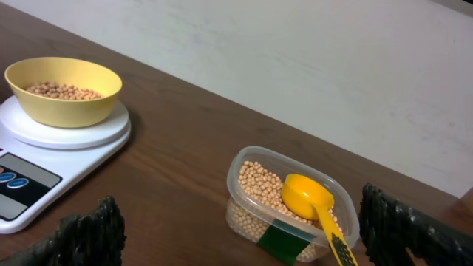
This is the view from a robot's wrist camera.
Moving straight along its axis, the tool tip reaches the level of the bowl at x=58, y=113 after 169 mm.
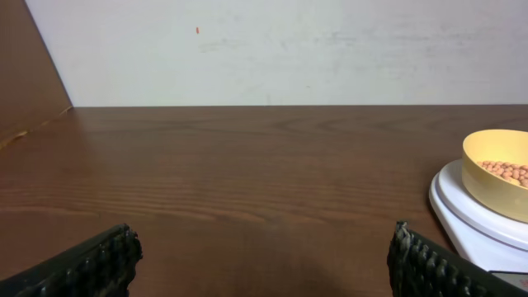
Moving straight along its axis, the tool tip reaches the level of the scale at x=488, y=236 after 122 mm.
